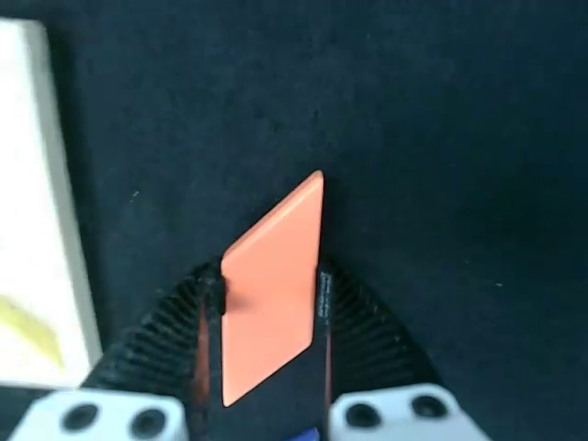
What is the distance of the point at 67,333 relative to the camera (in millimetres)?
145

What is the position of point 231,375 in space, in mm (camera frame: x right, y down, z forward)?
(-19, 53, 139)

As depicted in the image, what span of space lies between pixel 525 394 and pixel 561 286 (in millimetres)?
48

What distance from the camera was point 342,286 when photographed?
0.369 feet

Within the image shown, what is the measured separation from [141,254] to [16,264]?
41 millimetres

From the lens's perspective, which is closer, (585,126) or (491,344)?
(585,126)

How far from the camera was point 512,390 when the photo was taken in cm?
15.1

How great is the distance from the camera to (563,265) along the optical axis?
128mm

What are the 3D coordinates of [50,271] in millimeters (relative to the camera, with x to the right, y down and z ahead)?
(-77, 18, 135)

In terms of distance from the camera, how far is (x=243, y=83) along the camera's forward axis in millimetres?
109

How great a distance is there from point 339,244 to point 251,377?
5.4 centimetres

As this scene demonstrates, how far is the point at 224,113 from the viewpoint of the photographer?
113 millimetres

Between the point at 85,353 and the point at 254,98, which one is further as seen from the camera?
the point at 85,353

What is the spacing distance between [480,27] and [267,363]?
0.114 m

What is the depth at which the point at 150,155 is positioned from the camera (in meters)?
0.119

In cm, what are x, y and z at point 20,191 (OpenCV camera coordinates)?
(-7.9, -0.7, 12.4)

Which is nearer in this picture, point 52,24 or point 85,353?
point 52,24

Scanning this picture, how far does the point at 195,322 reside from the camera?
0.324 ft

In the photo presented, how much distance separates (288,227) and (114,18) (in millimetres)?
68

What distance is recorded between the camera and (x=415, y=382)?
0.082 metres
